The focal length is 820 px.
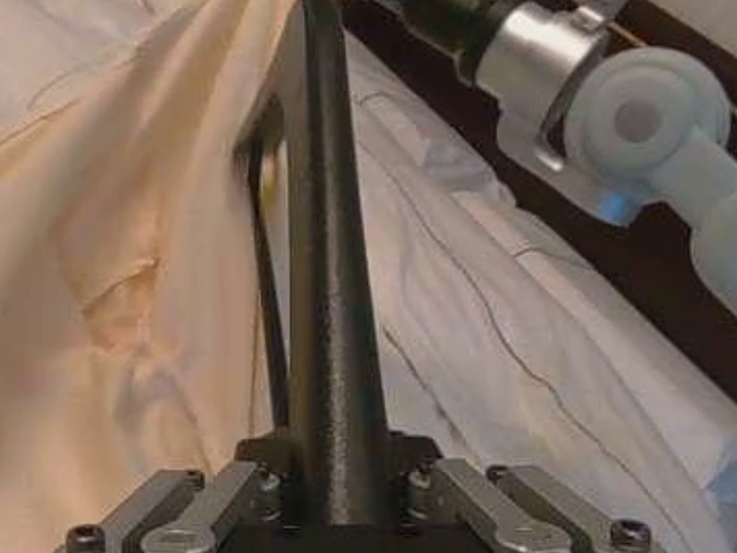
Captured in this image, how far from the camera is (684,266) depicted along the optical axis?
71.69 inches

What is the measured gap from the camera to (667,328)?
1821mm

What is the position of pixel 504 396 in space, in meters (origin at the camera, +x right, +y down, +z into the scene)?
(0.143, 0.129, 0.897)

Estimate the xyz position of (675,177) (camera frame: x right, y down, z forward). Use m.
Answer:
(0.175, -0.057, 0.485)

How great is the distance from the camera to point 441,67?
225.3cm

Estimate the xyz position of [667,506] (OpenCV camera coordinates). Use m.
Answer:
(0.308, 0.239, 0.882)

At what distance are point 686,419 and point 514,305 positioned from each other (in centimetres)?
43.1

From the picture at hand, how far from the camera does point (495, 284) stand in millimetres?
1113

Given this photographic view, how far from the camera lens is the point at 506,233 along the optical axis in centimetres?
156.6

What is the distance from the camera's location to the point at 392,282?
36.48 inches

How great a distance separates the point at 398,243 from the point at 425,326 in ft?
0.44

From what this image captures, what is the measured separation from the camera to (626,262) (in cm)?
190.1

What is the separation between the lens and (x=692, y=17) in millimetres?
1949

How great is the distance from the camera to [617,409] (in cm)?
104.4
